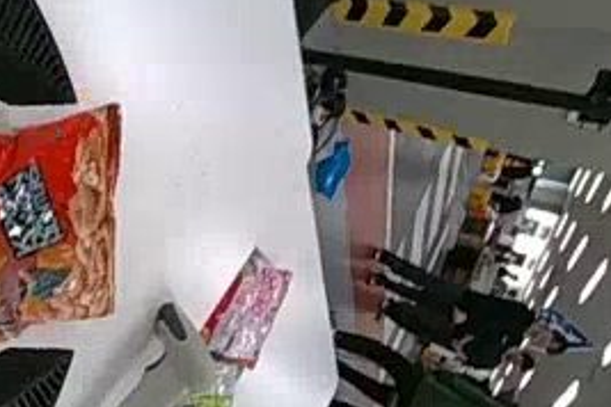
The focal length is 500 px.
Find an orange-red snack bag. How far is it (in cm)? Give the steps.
Location: (30, 179)
Endpoints: (3, 136), (30, 323)
Size in the image = √((30 - 3)² + (323 - 136)²) = 189 px
True size ≈ 11.6 cm
Distance = focal length × true size / size in the image = 500 × 11.6 / 189 = 30.7 cm
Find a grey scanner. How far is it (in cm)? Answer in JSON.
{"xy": [181, 371], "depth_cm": 48.4}
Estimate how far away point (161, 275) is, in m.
0.512
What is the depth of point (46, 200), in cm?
29.7
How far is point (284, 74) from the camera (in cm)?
59.6
